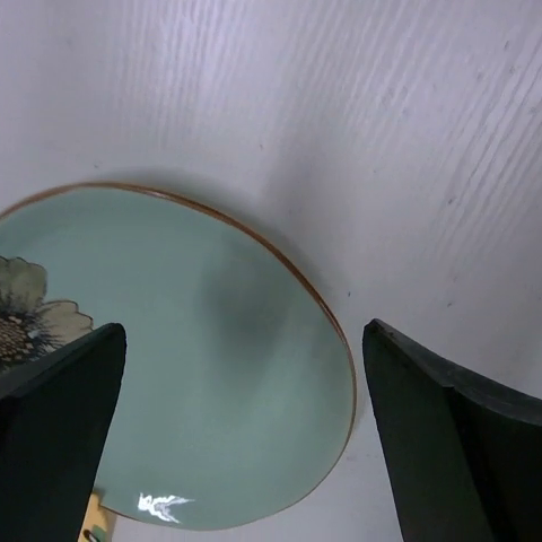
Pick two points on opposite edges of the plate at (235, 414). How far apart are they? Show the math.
Physical size ≈ 19.6 cm
Opposite edges: (7, 210), (312, 489)
Apparent size = √((312 − 7)² + (489 − 210)²) = 413 px
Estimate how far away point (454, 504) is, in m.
0.081
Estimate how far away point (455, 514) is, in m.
0.081
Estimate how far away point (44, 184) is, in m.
0.200
